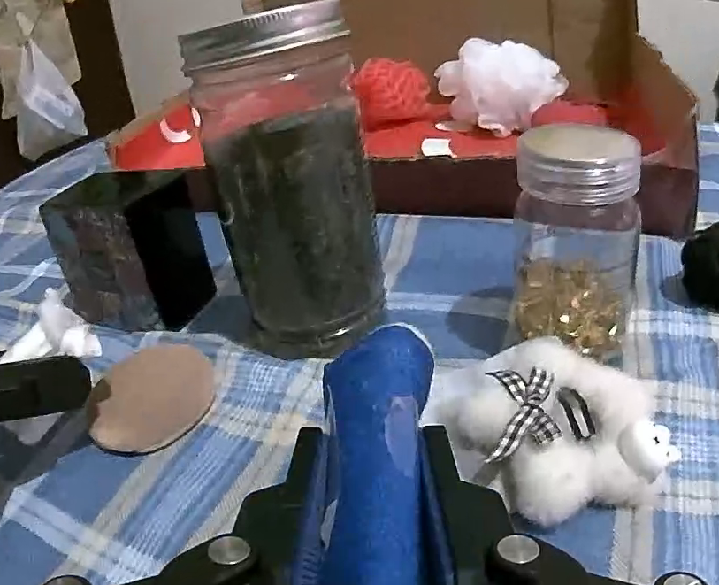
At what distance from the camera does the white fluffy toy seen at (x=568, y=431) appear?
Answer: About 138 mm.
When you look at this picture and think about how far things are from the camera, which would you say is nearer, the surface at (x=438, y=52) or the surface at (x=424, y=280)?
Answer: Looks like the surface at (x=424, y=280).
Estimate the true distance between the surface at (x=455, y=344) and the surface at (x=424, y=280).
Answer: It comes to 48 mm.
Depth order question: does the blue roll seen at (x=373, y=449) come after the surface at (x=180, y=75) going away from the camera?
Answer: nope
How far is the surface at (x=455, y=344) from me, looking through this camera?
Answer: I'd estimate 203 mm.
